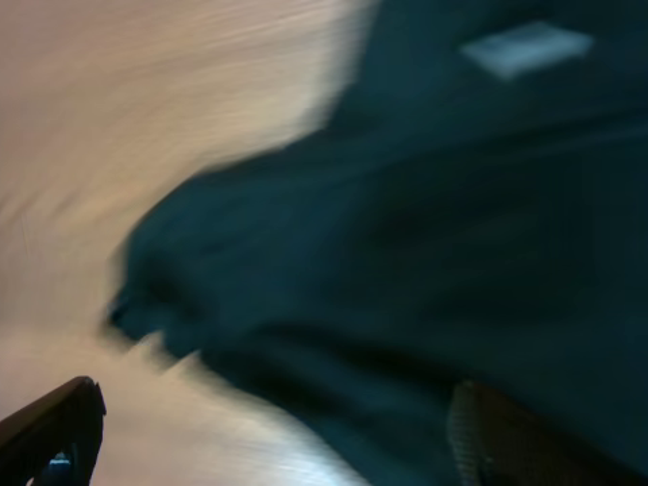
How far is the black garment located at (466, 240) in front of your fingers, counting only the direction they point?
16.7 cm along the approach axis.
You're trying to reach the black garment located at (466, 240). Move left or right?
Right, that's it.
